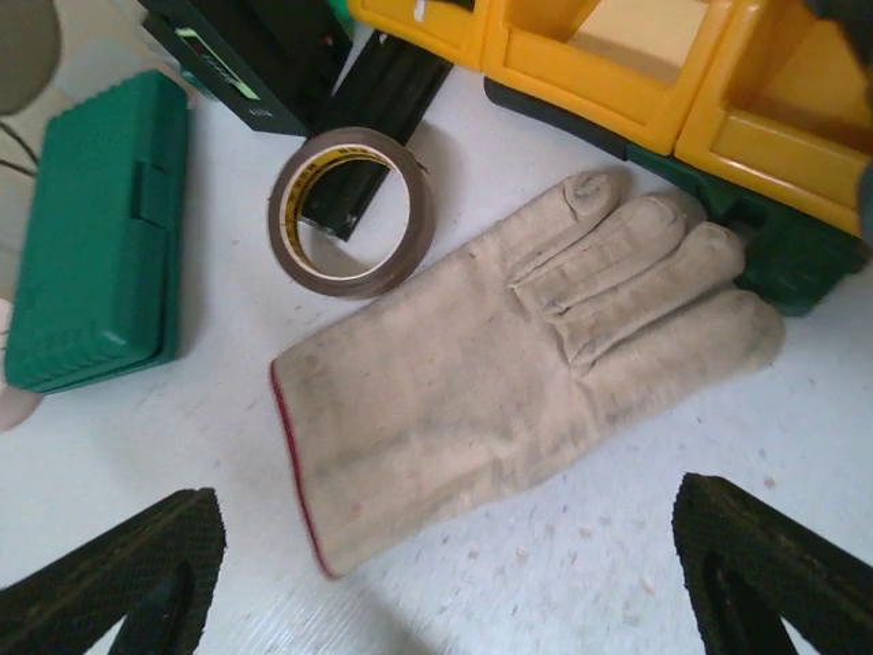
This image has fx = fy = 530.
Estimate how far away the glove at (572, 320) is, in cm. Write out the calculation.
True size ≈ 24.2 cm
Edge pixels: (294, 467), (732, 237)
Size in the image = √((732 - 294)² + (467 - 237)²) = 495 px
Distance from the camera = focal length · true size / size in the image = 530 · 24.2 / 495 = 25.9 cm
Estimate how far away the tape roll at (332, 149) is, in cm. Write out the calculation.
True size ≈ 9.7 cm
Edge pixels: (315, 290), (390, 138)
Size in the image = √((390 - 315)² + (290 - 138)²) = 169 px
Distance from the camera = focal length · true size / size in the image = 530 · 9.7 / 169 = 30.4 cm
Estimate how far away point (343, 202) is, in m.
0.327
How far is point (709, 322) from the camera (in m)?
0.215
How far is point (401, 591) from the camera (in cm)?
26.3
